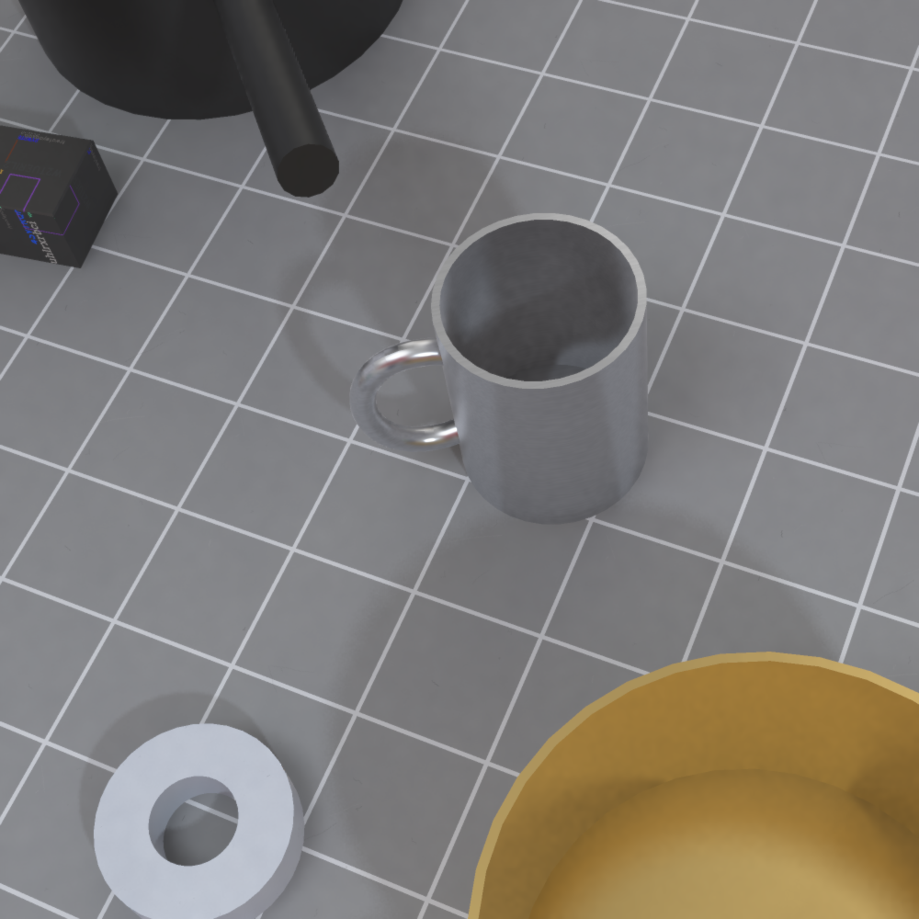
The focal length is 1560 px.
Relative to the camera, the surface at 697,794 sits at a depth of five hundred forty-two millimetres.
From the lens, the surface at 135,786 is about five hundred fifty millimetres away.
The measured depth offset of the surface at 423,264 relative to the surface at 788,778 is one hundred thirty-five millimetres.
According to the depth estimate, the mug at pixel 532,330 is six hundred sixteen millimetres from the camera.
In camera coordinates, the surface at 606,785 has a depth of five hundred twenty millimetres.
